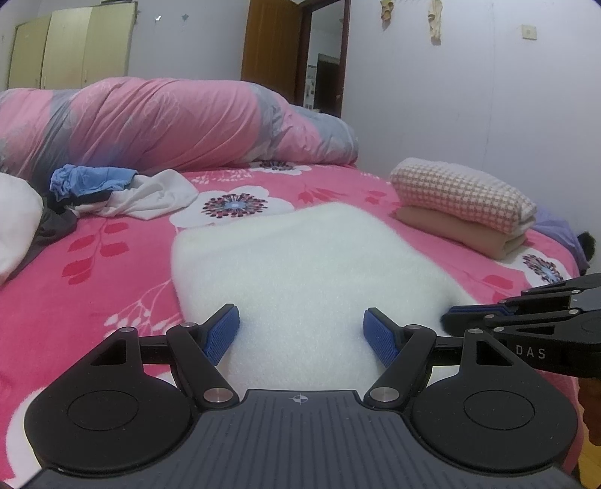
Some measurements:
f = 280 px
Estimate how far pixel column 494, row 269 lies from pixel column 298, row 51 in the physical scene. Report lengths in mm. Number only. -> 2823
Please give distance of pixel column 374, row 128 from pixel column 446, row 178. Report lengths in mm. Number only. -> 1546
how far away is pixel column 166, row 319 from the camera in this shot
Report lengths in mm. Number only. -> 226
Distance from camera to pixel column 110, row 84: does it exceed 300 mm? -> yep
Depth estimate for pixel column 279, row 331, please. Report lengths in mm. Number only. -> 146
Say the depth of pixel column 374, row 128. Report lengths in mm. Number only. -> 1784
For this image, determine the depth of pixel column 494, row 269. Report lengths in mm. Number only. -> 354
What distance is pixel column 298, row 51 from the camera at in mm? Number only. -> 2326
